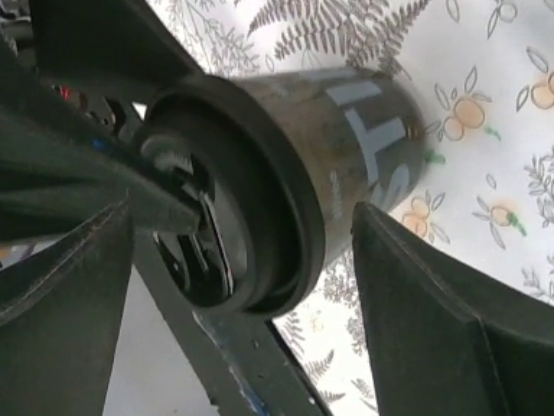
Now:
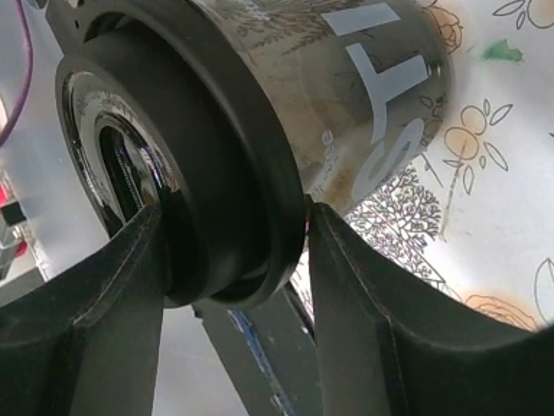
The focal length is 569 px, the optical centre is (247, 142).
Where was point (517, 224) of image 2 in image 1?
hidden
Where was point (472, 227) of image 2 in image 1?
hidden
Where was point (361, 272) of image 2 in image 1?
on the gripper
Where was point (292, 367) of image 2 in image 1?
out of view
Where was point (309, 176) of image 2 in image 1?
moved
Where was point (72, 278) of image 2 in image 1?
on the gripper
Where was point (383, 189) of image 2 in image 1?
hidden
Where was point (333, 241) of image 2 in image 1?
on the gripper
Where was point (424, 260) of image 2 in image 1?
hidden
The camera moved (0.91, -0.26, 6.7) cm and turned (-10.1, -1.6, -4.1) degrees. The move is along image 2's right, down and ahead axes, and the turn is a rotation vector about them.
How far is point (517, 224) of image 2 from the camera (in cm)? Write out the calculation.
Match in image 1: hidden, so can't triangulate
Estimated depth: about 18.6 cm
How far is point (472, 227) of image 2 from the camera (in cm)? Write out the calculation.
Match in image 1: hidden, so can't triangulate
Estimated depth: about 20.0 cm
